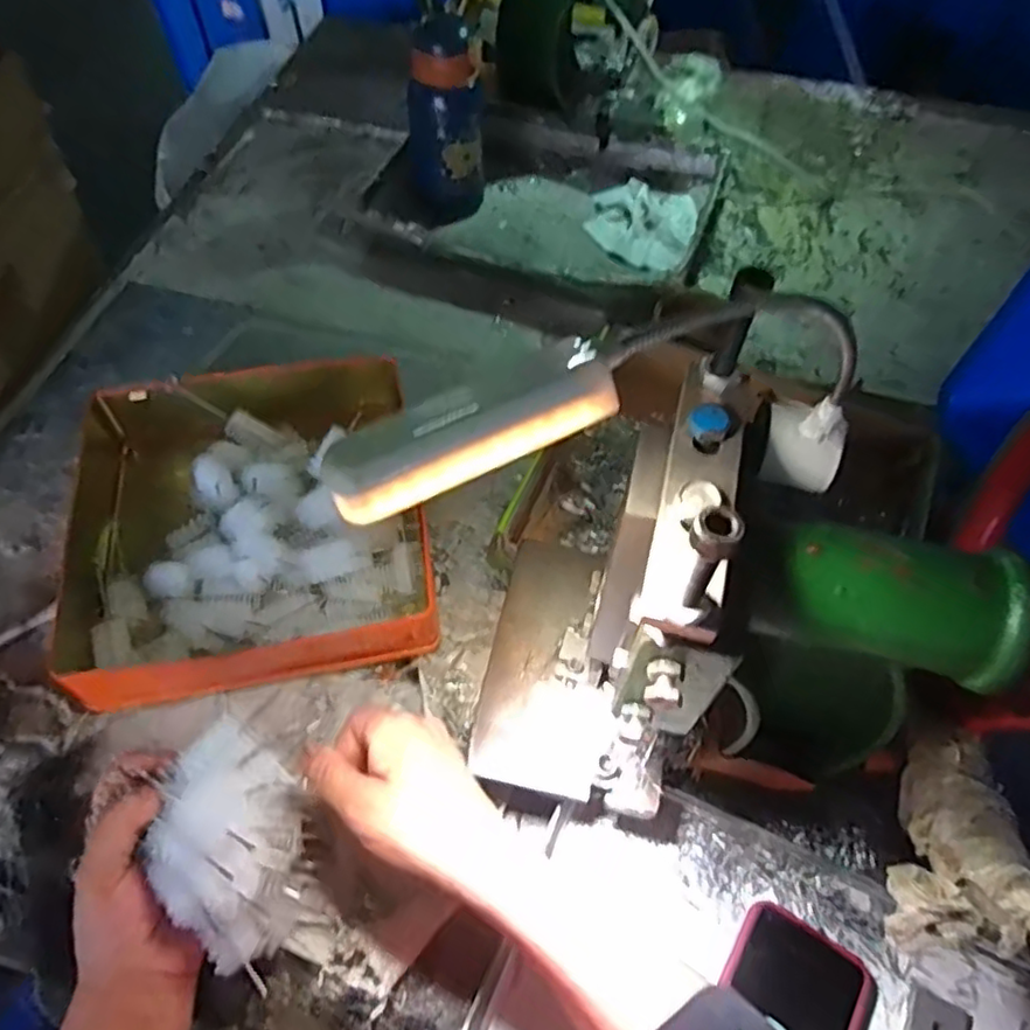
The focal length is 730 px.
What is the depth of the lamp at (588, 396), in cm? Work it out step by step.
Edge pixels: (330, 450), (858, 355)
Real size ≈ 17.7 cm
Apparent size = sqrt((858 - 330)^2 + (450 - 355)^2) = 536 px
Depth = focal length * real size / apparent size = 730 * 17.7 / 536 = 24.1 cm
